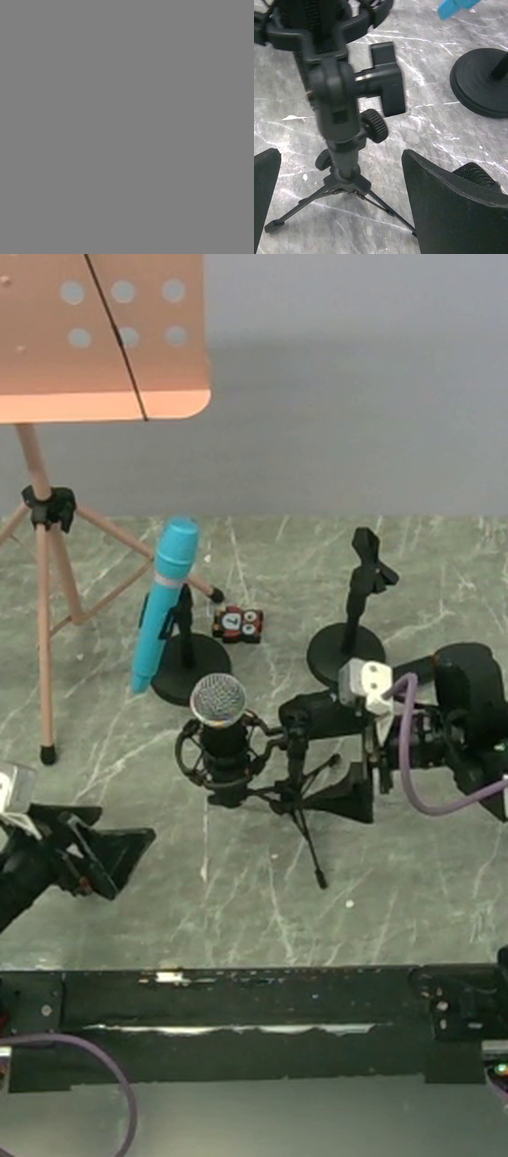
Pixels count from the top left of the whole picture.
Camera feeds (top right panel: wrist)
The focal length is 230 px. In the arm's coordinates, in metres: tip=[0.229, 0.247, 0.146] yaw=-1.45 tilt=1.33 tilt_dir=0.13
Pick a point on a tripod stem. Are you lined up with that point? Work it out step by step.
Tripod stem: at (344, 113)
Going straight down, the gripper lands at: (339, 154)
Error right in the image ~ 0.006 m
Error up in the image ~ -0.006 m (measured in the arm's xy plane; from this camera angle, the point appears above the landing spot)
Image right, in the arm's axes = (cos(yaw), sin(yaw)) = (cos(-1.45), sin(-1.45)) = (0.121, -0.993)
Image up, in the arm's axes = (-sin(yaw), cos(yaw)) = (0.993, 0.121)
Move = error right * image right + error up * image up = 0.006 * (0.121, -0.993) + (-0.006) * (0.993, 0.121) = (-0.005, -0.007) m
Target = tip + move = (0.229, 0.247) + (-0.005, -0.007) = (0.224, 0.240) m
Distance to move = sqrt((-0.005)**2 + (-0.007)**2) = 0.009 m
Lined up (within 0.02 m)? 0.009 < 0.02, so yes
